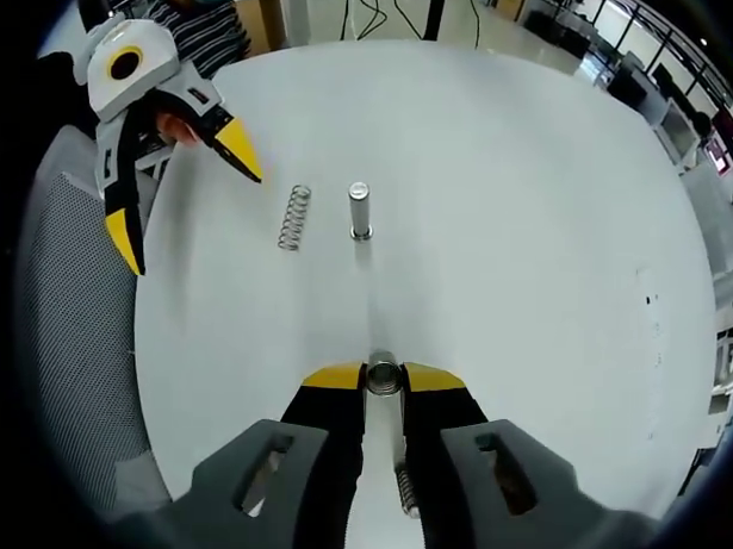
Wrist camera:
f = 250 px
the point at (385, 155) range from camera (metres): 0.212
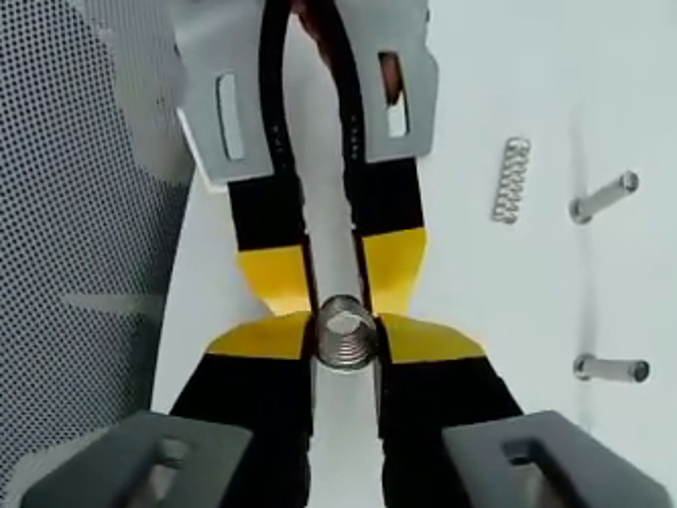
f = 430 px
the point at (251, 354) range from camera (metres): 0.098
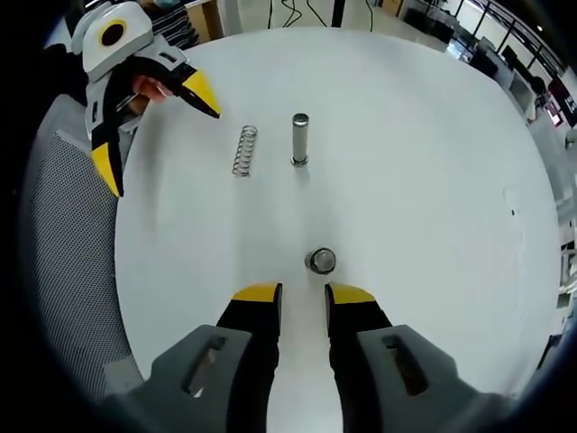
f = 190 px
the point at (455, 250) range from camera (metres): 0.154
